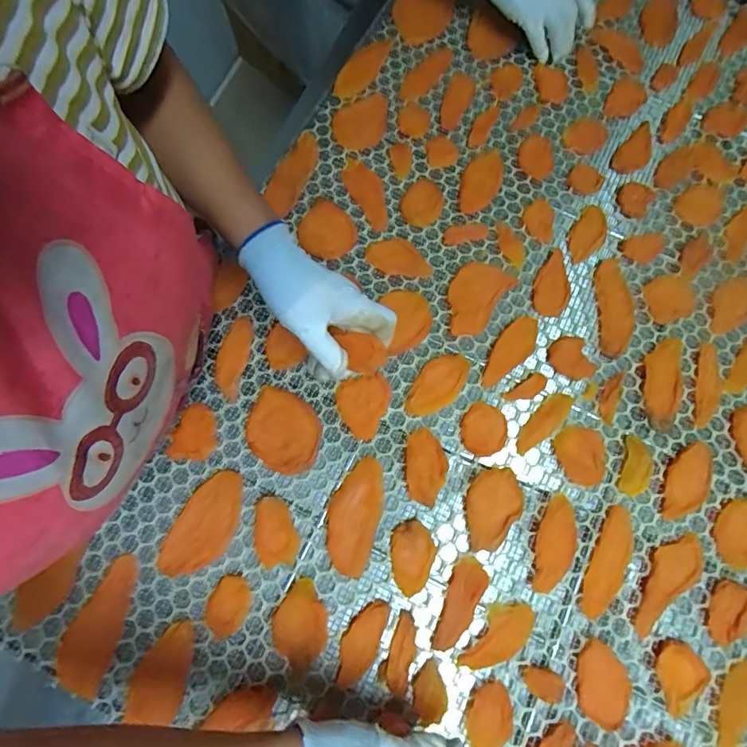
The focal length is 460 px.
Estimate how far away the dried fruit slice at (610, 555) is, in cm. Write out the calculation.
Endpoints: (627, 511), (589, 618)
Real size ≈ 11.6 cm
Apparent size = √((627 - 589)² + (618 - 511)²) = 114 px
Depth = focal length · real size / apparent size = 460 · 11.6 / 114 = 46.8 cm
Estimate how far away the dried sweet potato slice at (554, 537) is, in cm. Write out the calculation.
Endpoints: (556, 494), (552, 589)
Real size ≈ 9.7 cm
Apparent size = √((556 - 552)² + (589 - 494)²) = 95 px
Depth = focal length · real size / apparent size = 460 · 9.7 / 95 = 47.0 cm
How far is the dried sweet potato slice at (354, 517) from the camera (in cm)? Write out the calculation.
Endpoints: (372, 457), (339, 573)
Real size ≈ 12.5 cm
Apparent size = √((372 - 339)² + (573 - 457)²) = 121 px
Depth = focal length · real size / apparent size = 460 · 12.5 / 121 = 47.5 cm
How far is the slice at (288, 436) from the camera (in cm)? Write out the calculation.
Endpoints: (282, 389), (283, 474)
Real size ≈ 9.3 cm
Apparent size = √((283 - 282)² + (474 - 389)²) = 85 px
Depth = focal length · real size / apparent size = 460 · 9.3 / 85 = 50.3 cm
